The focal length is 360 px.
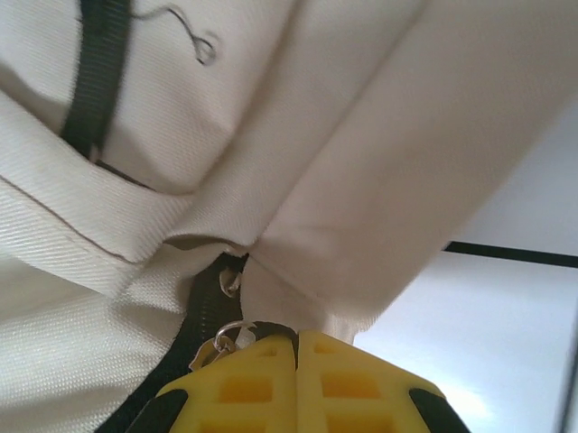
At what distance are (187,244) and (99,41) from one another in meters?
0.057

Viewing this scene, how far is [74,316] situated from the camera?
9.1 centimetres

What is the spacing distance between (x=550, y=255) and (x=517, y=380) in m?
0.046

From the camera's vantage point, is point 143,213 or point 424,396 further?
point 143,213

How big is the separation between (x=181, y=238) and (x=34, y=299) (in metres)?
0.040

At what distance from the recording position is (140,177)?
3.66 inches

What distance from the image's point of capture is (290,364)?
7.2 centimetres

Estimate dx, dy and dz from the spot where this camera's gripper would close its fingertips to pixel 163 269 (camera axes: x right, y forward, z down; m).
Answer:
(-0.036, 0.004, -0.021)

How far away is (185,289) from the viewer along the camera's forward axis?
0.100 meters

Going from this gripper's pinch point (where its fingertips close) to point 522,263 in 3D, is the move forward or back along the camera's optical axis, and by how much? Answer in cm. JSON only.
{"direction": "forward", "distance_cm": 2.8}

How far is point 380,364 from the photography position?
0.232ft

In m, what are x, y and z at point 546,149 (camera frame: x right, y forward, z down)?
(0.084, 0.116, -0.023)

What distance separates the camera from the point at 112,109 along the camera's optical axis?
0.088 metres

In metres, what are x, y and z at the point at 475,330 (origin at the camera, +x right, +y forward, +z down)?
(0.067, 0.128, 0.040)

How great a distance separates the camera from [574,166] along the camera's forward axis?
0.114 meters

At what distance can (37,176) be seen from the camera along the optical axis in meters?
0.083

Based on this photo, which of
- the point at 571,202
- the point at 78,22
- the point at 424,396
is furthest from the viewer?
the point at 571,202

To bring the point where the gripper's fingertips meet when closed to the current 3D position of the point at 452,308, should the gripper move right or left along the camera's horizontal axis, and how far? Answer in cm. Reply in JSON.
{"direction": "right", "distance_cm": 5.7}

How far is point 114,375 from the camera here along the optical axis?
0.091m

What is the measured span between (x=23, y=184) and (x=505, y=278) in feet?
0.478

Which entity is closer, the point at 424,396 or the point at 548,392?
the point at 424,396

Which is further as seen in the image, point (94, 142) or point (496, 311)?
point (496, 311)

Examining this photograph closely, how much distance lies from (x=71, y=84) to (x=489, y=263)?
137 mm

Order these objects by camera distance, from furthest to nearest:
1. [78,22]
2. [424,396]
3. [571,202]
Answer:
1. [571,202]
2. [78,22]
3. [424,396]

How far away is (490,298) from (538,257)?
2.1 cm

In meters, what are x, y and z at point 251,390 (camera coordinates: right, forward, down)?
(-0.007, 0.070, 0.033)

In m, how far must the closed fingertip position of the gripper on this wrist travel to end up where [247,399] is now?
0.026
